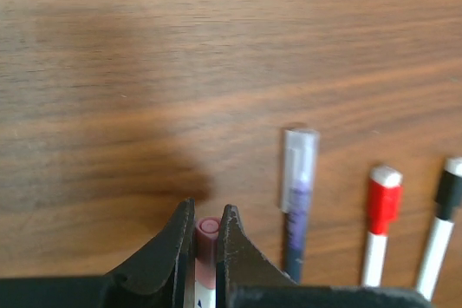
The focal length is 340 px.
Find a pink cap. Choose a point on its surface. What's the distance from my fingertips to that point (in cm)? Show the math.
Where the fingertips would meet: at (209, 212), depth ≈ 14.8 cm
Pink cap: at (208, 225), depth ≈ 13.4 cm
Ahead = object depth − fingertip depth = 13.4 − 14.8 = -1.4 cm
Right of the fingertips ≈ 0.0 cm
Down from the fingertips ≈ 0.3 cm
Total distance = √(ahead² + right² + down²) = √((-1.4)² + 0.0² + 0.3²) = 1.4 cm
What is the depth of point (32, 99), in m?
0.125
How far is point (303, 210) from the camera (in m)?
0.174
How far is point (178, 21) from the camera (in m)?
0.132
